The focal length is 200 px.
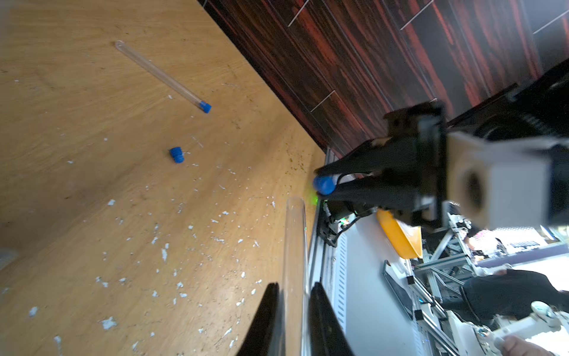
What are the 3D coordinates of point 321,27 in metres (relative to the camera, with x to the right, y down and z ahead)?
(0.087, -0.417, 0.583)

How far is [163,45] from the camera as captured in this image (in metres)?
0.40

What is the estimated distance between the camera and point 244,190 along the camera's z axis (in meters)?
0.39

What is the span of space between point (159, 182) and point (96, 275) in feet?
0.39

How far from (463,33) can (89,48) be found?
807 mm

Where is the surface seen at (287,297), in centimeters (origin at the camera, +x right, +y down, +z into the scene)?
(-0.3, 6.2, 11.3)

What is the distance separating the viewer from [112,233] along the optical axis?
0.723ft

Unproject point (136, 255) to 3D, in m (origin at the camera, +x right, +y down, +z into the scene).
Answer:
(-0.177, 0.080, 0.227)

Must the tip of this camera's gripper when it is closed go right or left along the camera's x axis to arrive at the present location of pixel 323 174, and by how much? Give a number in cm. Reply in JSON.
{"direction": "right", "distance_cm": 2.7}

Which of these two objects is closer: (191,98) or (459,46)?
(191,98)

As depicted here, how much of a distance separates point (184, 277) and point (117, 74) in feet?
0.99

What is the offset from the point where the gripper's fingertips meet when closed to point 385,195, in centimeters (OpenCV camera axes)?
(7.9, -3.8, 7.3)

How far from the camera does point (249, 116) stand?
511mm

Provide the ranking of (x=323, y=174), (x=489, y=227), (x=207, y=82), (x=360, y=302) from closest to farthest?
(x=489, y=227) → (x=323, y=174) → (x=207, y=82) → (x=360, y=302)

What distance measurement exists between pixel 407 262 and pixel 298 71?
818 millimetres

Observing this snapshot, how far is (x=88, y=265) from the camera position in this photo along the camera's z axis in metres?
0.20

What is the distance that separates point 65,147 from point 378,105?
728 mm

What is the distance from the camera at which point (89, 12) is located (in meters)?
0.32

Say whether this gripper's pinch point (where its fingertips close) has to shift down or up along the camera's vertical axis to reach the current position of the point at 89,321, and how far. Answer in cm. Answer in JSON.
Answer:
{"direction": "down", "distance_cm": 7.1}

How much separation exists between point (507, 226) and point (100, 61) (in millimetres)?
472

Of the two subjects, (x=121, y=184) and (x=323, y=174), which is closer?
(x=323, y=174)

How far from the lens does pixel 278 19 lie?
59.3cm

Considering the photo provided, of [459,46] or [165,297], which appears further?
[459,46]

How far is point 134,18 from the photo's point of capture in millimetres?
378

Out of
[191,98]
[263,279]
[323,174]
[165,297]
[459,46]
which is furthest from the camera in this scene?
[459,46]

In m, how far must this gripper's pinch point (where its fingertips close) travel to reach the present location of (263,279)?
0.27

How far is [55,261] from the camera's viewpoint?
0.18m
